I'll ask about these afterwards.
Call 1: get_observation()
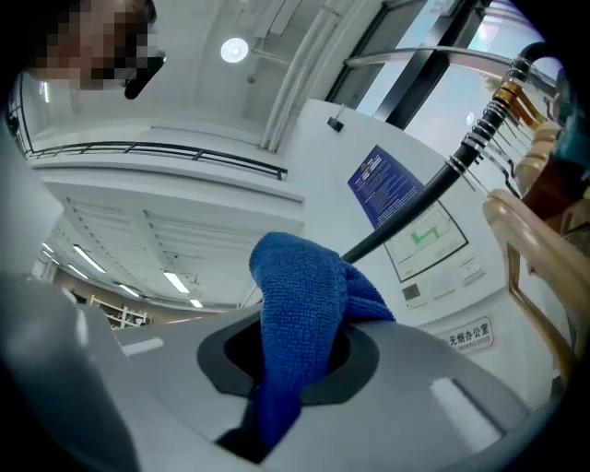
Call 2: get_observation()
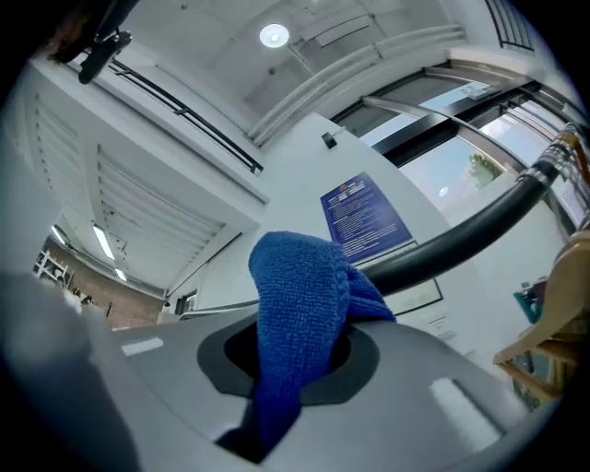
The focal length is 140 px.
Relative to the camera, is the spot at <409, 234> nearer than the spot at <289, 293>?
Nope.
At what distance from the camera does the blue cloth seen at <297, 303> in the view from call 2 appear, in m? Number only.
0.06
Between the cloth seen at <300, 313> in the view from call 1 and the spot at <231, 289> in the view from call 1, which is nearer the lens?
cloth seen at <300, 313> in the view from call 1
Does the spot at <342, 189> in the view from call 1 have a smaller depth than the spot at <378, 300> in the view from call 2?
Nope.
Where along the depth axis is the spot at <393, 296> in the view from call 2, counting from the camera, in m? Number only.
0.36
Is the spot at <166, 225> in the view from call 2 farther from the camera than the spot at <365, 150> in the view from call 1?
Yep.
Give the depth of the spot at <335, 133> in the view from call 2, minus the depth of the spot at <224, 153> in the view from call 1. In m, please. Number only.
-0.79
